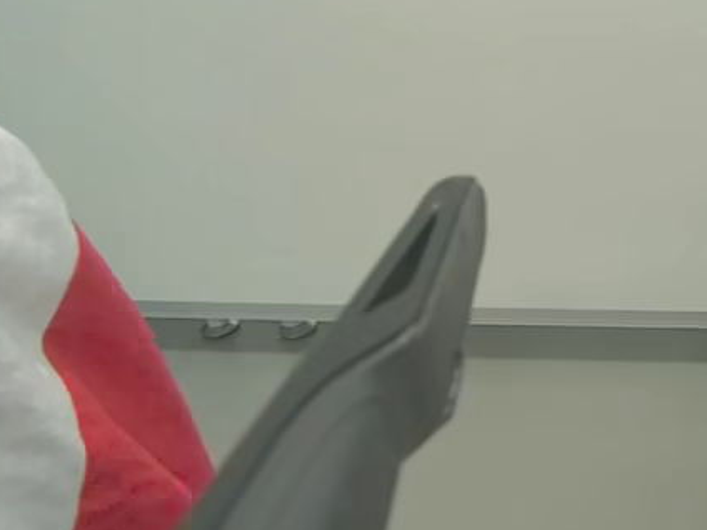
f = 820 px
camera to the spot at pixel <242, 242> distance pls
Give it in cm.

84.4cm

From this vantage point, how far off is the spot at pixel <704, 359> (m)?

0.767m

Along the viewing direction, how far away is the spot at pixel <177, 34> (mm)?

736mm

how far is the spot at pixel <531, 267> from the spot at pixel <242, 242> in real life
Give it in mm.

274mm

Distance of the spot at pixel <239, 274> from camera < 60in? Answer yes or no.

Yes

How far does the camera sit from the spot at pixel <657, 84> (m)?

0.613m

